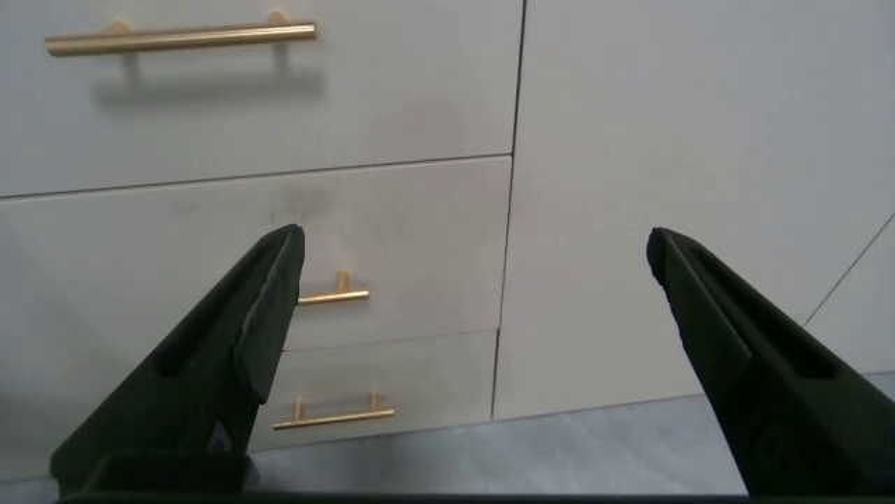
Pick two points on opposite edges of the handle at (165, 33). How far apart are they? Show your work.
Real span ≈ 14.2 cm
Edges: (45, 42), (315, 24)
Span in the image = √((315 − 45)² + (42 − 24)²) = 271 px
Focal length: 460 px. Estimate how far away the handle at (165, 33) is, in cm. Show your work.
Distance = focal length × real span ÷ span in the image = 460 × 14.2 ÷ 271 = 24.1 cm
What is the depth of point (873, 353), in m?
0.759
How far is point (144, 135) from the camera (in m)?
0.317
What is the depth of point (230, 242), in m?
0.393
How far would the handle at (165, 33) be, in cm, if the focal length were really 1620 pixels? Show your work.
Distance = focal length × real span ÷ span in the image = 1620 × 14.2 ÷ 271 = 84.9 cm
